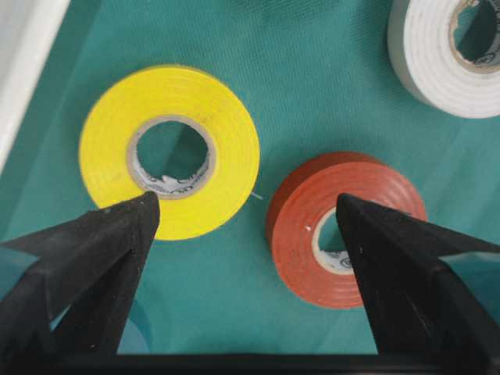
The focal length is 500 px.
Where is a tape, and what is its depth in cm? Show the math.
Location: (155, 95)
Edges: (94, 106), (249, 194)
Size in pixels = sqrt((249 - 94)^2 + (194 - 106)^2) = 178 px
Real size ≈ 7.5 cm
Distance from the camera = focal length * real size / size in pixels = 500 * 7.5 / 178 = 21.1 cm
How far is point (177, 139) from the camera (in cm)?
22.7
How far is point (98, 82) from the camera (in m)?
0.215
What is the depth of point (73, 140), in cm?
22.1
